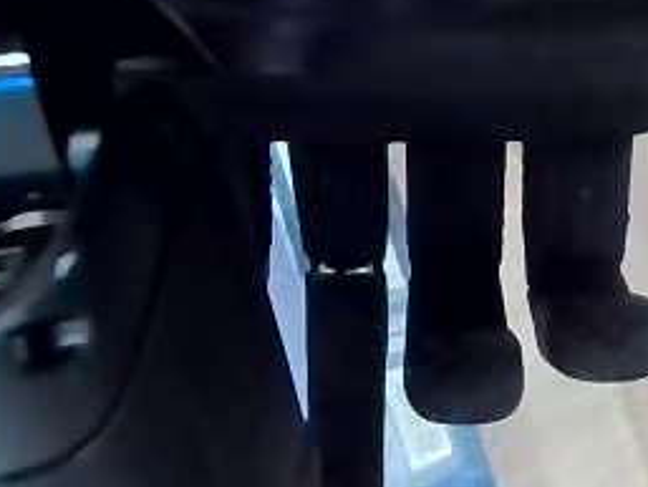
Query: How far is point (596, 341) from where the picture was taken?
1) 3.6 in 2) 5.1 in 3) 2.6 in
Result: 2
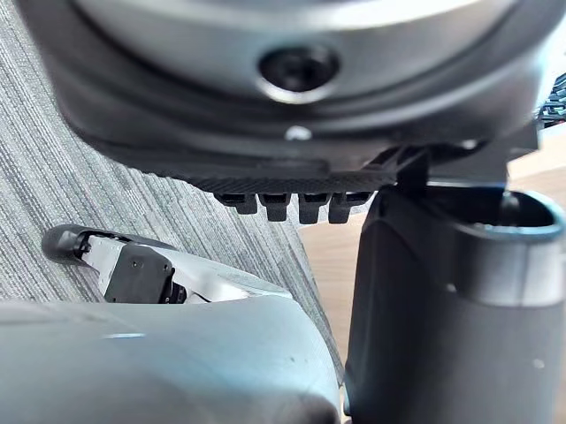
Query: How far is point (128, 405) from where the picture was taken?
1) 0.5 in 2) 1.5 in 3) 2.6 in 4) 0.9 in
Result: 3
